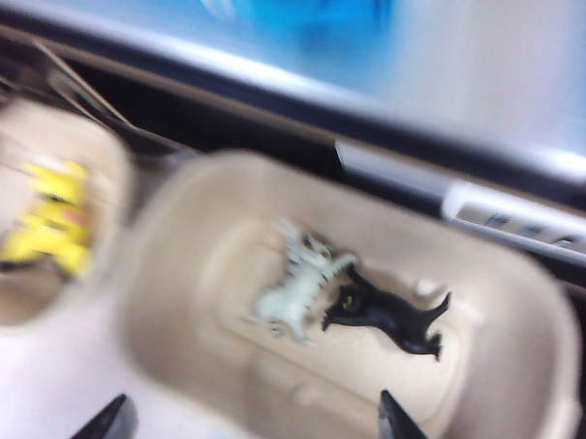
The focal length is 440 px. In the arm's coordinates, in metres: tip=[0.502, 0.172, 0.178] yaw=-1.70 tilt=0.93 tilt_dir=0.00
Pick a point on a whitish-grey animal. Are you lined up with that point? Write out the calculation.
Whitish-grey animal: pixel (296, 285)
Where the gripper would land if lowered straight down: (328, 401)
Offset right in the picture ~ -0.016 m
Offset up in the picture ~ 0.057 m
Picture right, in the arm's axes = (cos(yaw), sin(yaw)) = (cos(-1.70), sin(-1.70)) = (-0.129, -0.992)
Picture up, in the arm's axes = (-sin(yaw), cos(yaw)) = (0.992, -0.129)
Move = offset right * picture right + offset up * picture up = -0.016 * (-0.129, -0.992) + 0.057 * (0.992, -0.129) = (0.059, 0.009) m
New position = tip + move = (0.502, 0.172) + (0.059, 0.009) = (0.561, 0.181) m
Length of the move = sqrt(0.059**2 + 0.009**2) = 0.060 m
Lined up (within 0.02 m)? 0.060 >= 0.02, so no
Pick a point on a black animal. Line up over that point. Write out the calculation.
Black animal: pixel (385, 310)
Where the gripper would land if lowered straight down: (328, 401)
Offset right in the picture ~ 0.030 m
Offset up in the picture ~ 0.042 m
Picture right, in the arm's axes = (cos(yaw), sin(yaw)) = (cos(-1.70), sin(-1.70)) = (-0.129, -0.992)
Picture up, in the arm's axes = (-sin(yaw), cos(yaw)) = (0.992, -0.129)
Move = offset right * picture right + offset up * picture up = 0.030 * (-0.129, -0.992) + 0.042 * (0.992, -0.129) = (0.038, -0.035) m
New position = tip + move = (0.502, 0.172) + (0.038, -0.035) = (0.540, 0.137) m
Length of the move = sqrt(0.038**2 + (-0.035)**2) = 0.052 m
Lined up before moving (within 0.02 m)? 0.052 >= 0.02, so no
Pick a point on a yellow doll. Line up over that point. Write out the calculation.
Yellow doll: pixel (48, 224)
Where the gripper would land if lowered straight down: (328, 401)
Offset right in the picture ~ -0.152 m
Offset up in the picture ~ 0.088 m
Picture right, in the arm's axes = (cos(yaw), sin(yaw)) = (cos(-1.70), sin(-1.70)) = (-0.129, -0.992)
Picture up, in the arm's axes = (-sin(yaw), cos(yaw)) = (0.992, -0.129)
Move = offset right * picture right + offset up * picture up = -0.152 * (-0.129, -0.992) + 0.088 * (0.992, -0.129) = (0.107, 0.139) m
New position = tip + move = (0.502, 0.172) + (0.107, 0.139) = (0.609, 0.311) m
Length of the move = sqrt(0.107**2 + 0.139**2) = 0.175 m
Lined up before moving (within 0.02 m)? 0.175 >= 0.02, so no
